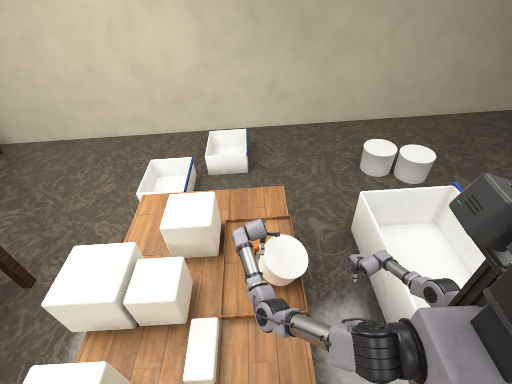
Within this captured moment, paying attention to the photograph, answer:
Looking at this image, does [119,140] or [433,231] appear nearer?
[433,231]

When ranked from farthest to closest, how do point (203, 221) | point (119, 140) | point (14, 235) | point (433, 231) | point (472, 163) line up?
point (119, 140), point (472, 163), point (14, 235), point (433, 231), point (203, 221)

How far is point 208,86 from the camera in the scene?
392.7 cm

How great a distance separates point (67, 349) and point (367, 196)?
8.617 ft

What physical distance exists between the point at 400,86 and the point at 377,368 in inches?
170.21

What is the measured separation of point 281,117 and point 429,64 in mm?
2124

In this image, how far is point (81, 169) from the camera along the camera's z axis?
3.77 metres

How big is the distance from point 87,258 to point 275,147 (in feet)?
9.77

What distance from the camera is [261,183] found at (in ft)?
10.92

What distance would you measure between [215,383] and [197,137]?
11.763ft

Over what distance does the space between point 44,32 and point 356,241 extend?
4.36 meters

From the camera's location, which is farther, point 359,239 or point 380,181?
point 380,181

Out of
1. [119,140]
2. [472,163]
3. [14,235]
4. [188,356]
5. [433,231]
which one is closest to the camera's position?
[188,356]

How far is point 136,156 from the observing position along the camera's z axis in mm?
3931

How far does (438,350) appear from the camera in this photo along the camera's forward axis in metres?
0.53

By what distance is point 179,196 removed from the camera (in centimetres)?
154.6

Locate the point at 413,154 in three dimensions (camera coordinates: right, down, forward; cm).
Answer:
(173.9, -41.4, 308.4)

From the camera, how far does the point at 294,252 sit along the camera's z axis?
1349mm

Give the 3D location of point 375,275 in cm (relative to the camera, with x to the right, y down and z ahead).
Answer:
(93.5, 65.3, 218.5)

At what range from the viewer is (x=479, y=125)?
402.3 centimetres

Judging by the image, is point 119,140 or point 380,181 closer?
point 380,181

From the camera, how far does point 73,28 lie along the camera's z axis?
3.41 m

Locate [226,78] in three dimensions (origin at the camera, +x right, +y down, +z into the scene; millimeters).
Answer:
(-408, -1569, 3862)
